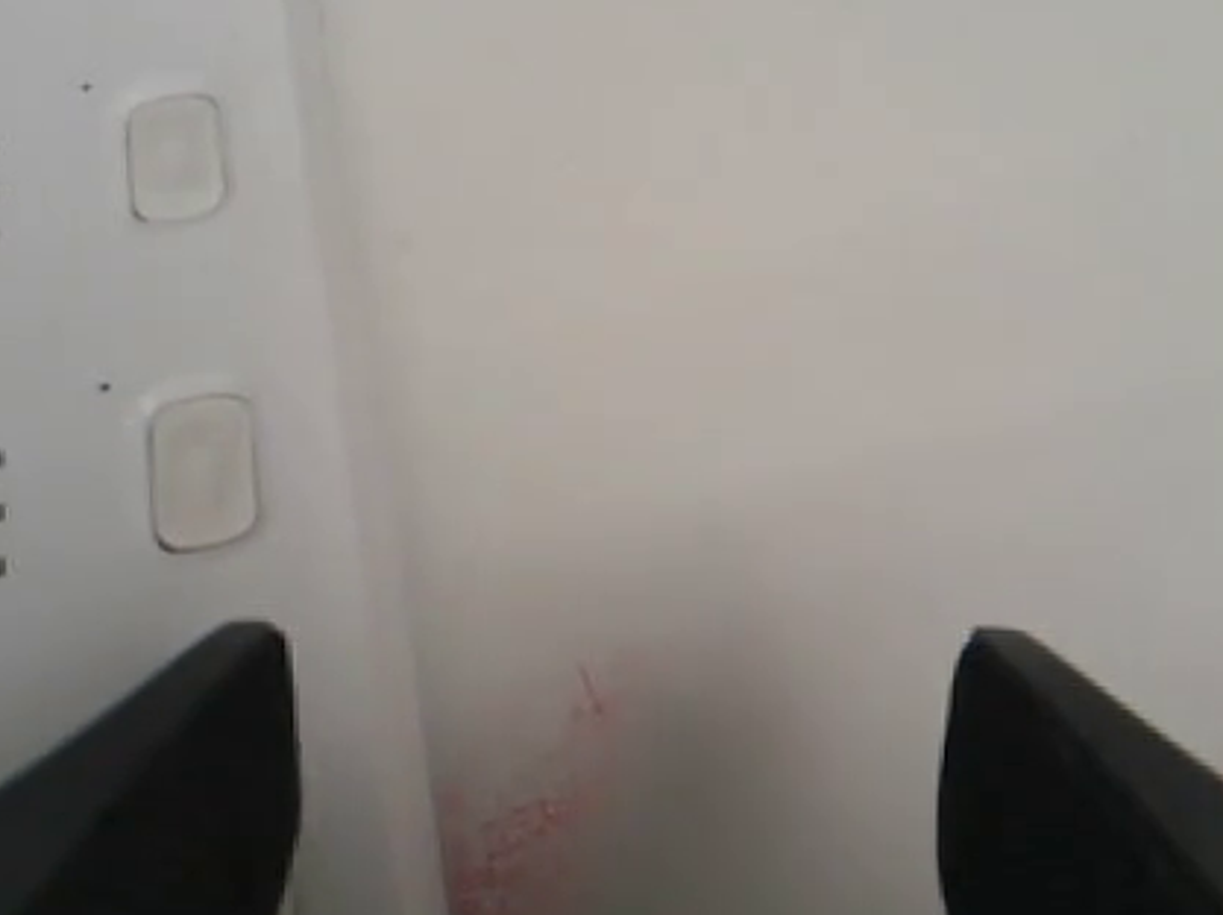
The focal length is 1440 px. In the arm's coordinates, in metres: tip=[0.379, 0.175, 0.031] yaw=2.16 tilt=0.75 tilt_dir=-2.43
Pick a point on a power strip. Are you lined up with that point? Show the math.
Power strip: at (48, 388)
Going straight down, the gripper lands at: (652, 857)
Error right in the picture ≈ -0.066 m
Error up in the picture ≈ 0.048 m
Picture right, in the arm's axes = (cos(yaw), sin(yaw)) = (cos(2.16), sin(2.16)) = (-0.556, 0.831)
Picture up, in the arm's axes = (-sin(yaw), cos(yaw)) = (-0.831, -0.556)
Move = error right * picture right + error up * picture up = -0.066 * (-0.556, 0.831) + 0.048 * (-0.831, -0.556) = (-0.003, -0.082) m
Goal = tip + move = (0.379, 0.175) + (-0.003, -0.082) = (0.376, 0.093) m
Distance to move = sqrt((-0.003)^2 + (-0.082)^2) = 0.082 m
Lined up (within 0.02 m)? 0.082 >= 0.02, so no
